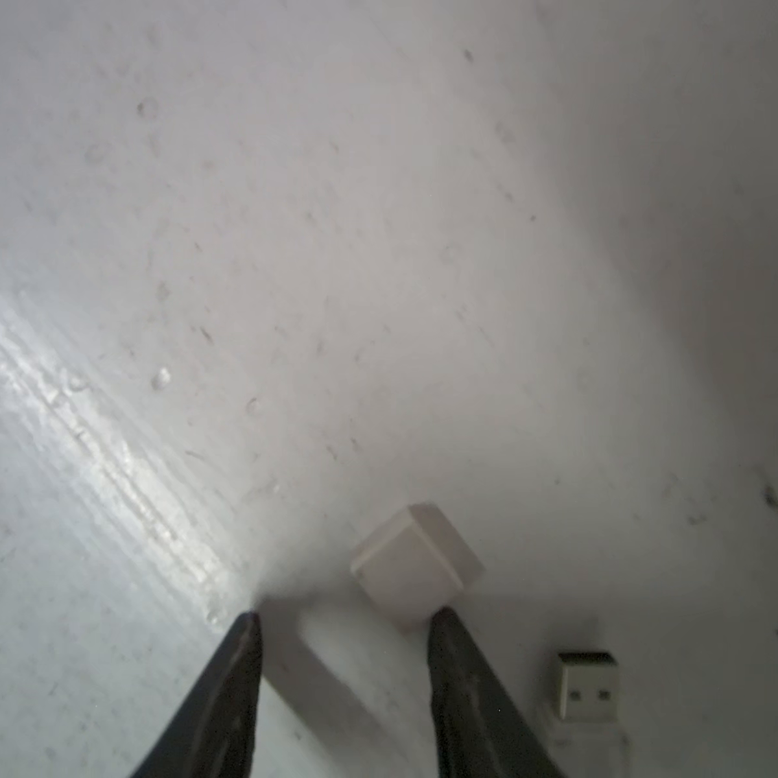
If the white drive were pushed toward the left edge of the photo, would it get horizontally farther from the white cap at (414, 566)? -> No
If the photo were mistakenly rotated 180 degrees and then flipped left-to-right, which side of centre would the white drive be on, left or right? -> Right
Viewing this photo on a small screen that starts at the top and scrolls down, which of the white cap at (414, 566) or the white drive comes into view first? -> The white cap
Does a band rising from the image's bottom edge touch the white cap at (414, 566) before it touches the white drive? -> No
